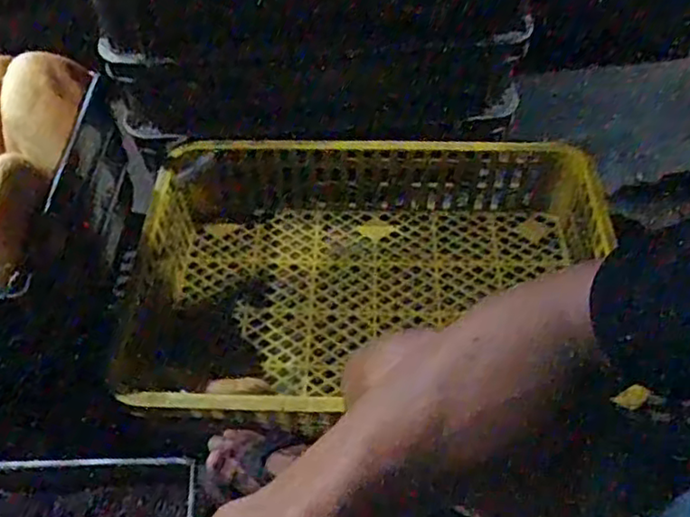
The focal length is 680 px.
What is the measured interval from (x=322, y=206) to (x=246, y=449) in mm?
426

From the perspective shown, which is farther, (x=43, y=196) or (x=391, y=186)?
(x=391, y=186)

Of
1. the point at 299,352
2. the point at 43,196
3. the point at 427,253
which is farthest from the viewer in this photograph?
the point at 427,253

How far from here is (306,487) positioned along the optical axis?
0.983 ft

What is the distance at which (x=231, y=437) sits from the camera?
29.14 inches

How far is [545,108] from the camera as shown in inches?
40.44

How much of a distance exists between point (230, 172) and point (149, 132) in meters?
0.141

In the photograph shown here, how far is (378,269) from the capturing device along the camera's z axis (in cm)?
99.6

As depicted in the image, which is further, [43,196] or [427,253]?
[427,253]

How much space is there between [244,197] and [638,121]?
59.1 centimetres

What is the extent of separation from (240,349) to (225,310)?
6.5 cm

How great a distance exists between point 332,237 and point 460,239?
0.636 feet

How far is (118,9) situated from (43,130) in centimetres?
22.3

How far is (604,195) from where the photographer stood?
0.991 meters

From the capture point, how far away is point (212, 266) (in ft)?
3.240

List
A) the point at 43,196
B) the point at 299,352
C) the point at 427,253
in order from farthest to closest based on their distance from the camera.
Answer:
the point at 427,253
the point at 299,352
the point at 43,196

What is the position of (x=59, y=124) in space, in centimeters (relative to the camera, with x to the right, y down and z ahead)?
(-31.9, -15.0, 75.7)

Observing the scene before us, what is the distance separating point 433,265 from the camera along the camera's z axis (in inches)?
39.05

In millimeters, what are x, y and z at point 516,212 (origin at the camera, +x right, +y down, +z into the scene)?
(256, -68, 1009)

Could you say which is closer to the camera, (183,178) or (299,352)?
(299,352)

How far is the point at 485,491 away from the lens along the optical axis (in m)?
0.432

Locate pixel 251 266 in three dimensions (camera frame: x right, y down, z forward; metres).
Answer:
(-0.137, 0.011, 0.998)

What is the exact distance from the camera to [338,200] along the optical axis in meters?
1.032
